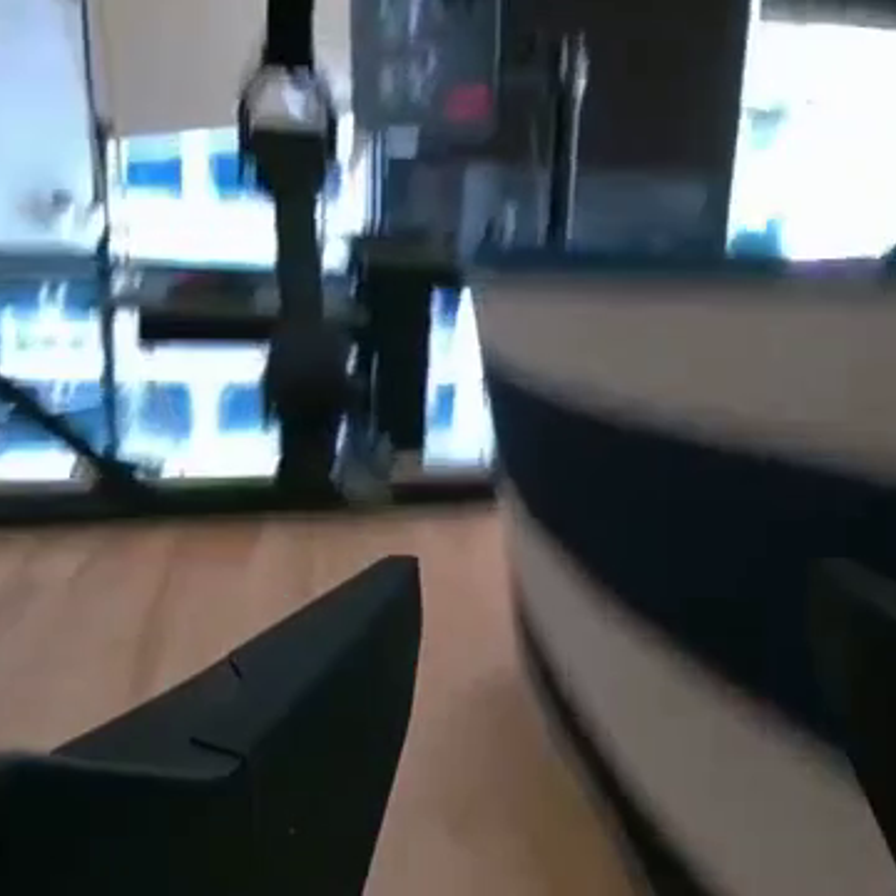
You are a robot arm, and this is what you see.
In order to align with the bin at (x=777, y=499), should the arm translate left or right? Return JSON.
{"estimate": "right"}

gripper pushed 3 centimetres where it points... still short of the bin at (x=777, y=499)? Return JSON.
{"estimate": true}

